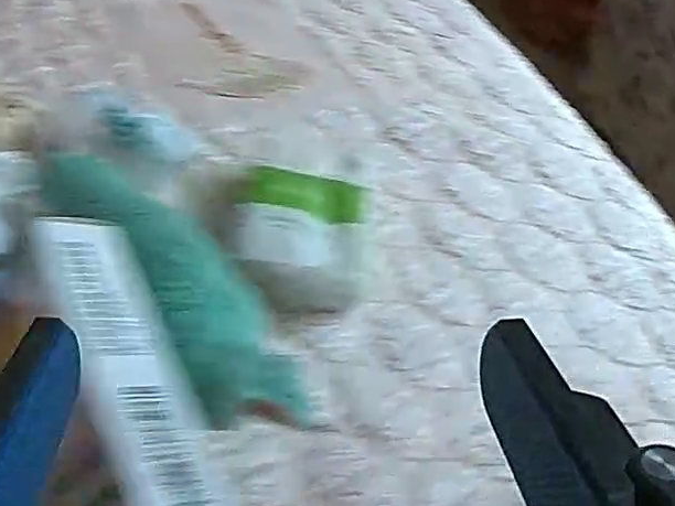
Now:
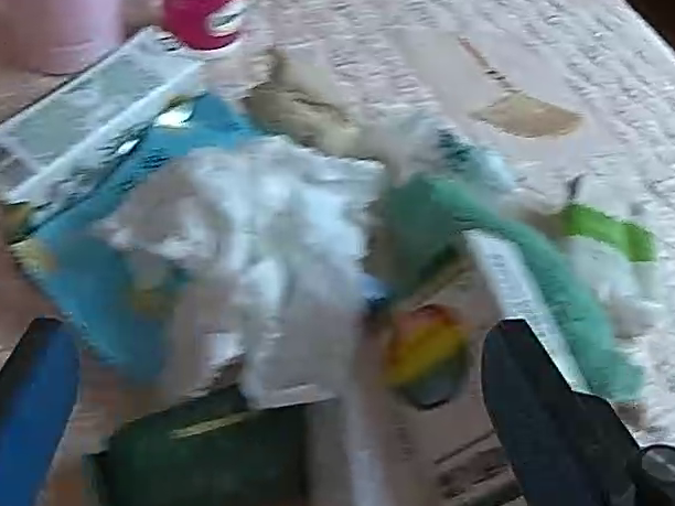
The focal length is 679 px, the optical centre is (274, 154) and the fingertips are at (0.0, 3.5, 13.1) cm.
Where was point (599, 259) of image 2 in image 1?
[285, 227]
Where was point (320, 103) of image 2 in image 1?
out of view
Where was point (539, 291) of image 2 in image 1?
[141, 278]
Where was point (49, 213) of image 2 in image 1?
out of view
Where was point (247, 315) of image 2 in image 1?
out of view
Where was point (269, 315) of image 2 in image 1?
out of view
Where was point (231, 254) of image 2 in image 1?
out of view
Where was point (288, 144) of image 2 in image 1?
out of view
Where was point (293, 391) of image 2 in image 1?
out of view
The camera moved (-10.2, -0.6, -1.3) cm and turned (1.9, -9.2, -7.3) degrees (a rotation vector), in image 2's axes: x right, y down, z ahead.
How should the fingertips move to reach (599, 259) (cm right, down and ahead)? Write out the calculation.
Same point in image 1: (285, 227)
Lens distortion: too large to triangulate
Depth by eye ≈ 27.0 cm
Right of the camera ≈ 14.2 cm
Down from the camera ≈ 4.6 cm
From the fingertips = (right, down, depth) − fingertips = (14.2, 4.6, 27.0) − (0.0, 3.5, 13.1) = (14.2, 1.1, 13.9) cm
Is that point where the fingertips would close? no
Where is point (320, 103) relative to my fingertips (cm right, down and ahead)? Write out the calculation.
Same point in image 1: out of view, so can't triangulate
Depth by eye ≈ 30.6 cm
Right of the camera = (x − centre x) × depth ÷ focal length = (320 − 274) × 30.6 ÷ 679 = 2.1 cm
Down from the camera = (y − centre y) × depth ÷ focal length = (103 − 154) × 30.6 ÷ 679 = -2.3 cm
From the fingertips = (right, down, depth) − fingertips = (2.1, -2.3, 30.6) − (0.0, 3.5, 13.1) = (2.1, -5.8, 17.5) cm
Is that point where the fingertips would close? no
